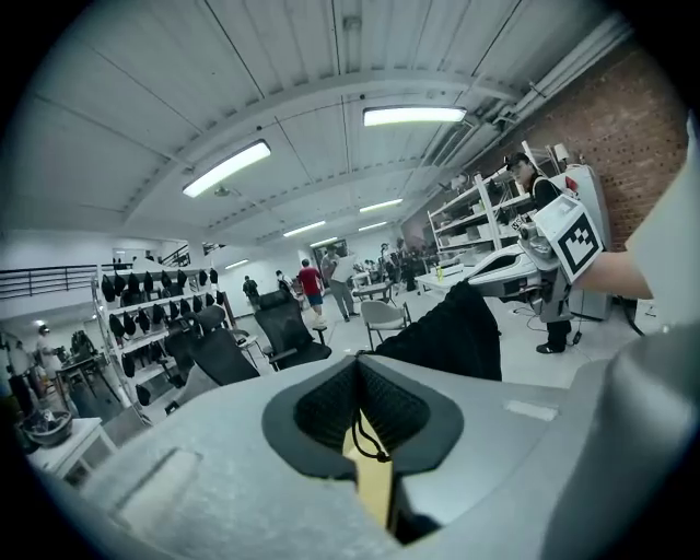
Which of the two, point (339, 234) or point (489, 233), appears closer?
point (489, 233)

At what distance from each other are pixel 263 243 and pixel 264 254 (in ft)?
1.085

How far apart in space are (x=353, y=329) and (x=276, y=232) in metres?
3.584

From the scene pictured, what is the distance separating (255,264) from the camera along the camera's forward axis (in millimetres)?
4642

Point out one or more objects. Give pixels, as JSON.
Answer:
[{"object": "bag", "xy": [450, 334]}, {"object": "thin black drawstring", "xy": [368, 436]}]

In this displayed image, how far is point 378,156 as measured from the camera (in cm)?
252.5

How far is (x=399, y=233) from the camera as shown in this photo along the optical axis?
5.091 metres

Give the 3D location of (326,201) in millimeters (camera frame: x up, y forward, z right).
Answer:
(1834, 3875, -651)

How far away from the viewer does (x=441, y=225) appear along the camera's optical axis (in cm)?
355.1

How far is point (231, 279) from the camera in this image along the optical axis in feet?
15.161

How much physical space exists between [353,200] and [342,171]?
153.4cm

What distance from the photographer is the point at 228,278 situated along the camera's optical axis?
4.608 m

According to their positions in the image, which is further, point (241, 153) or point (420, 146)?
point (420, 146)

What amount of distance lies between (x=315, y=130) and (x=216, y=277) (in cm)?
282.3

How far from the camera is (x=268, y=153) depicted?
1351 mm

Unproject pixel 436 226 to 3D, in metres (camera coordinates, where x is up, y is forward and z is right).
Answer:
(1.286, 4.003, 2.221)

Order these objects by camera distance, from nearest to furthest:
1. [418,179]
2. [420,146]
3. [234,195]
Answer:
[234,195] < [420,146] < [418,179]

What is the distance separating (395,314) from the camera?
158.6 centimetres
